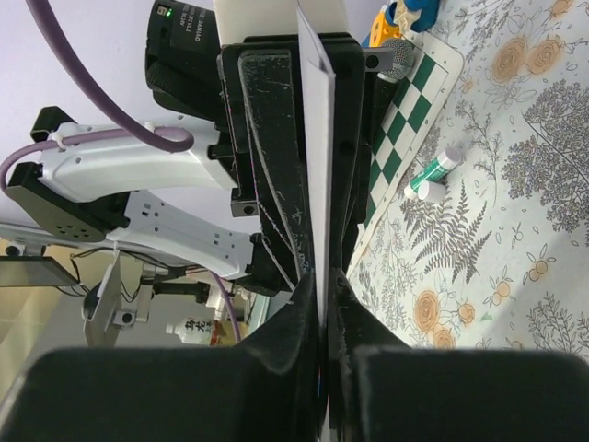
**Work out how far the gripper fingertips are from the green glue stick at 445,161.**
around 26.4 centimeters

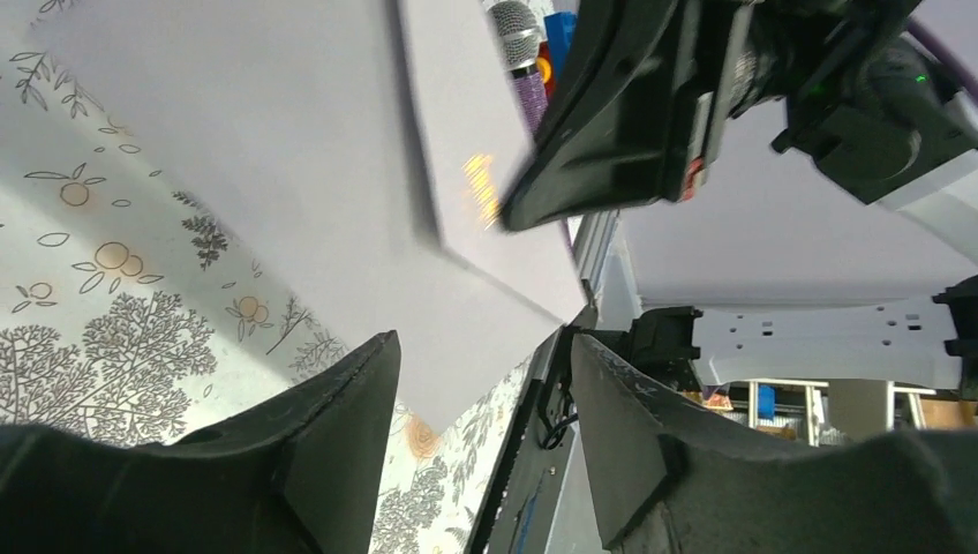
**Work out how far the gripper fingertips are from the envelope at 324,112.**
around 8.3 centimeters

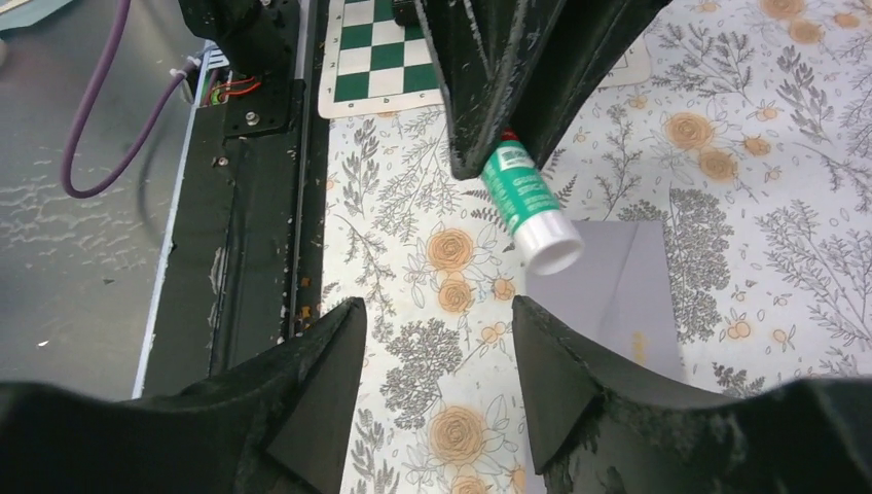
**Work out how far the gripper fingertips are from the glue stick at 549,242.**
around 4.3 centimeters

